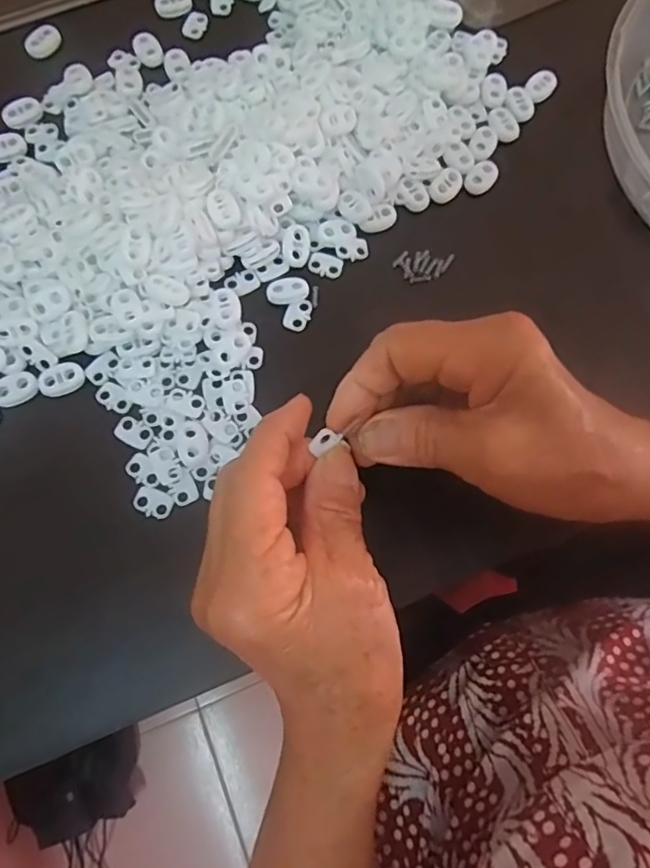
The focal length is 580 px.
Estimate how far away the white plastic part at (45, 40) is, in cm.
34.5
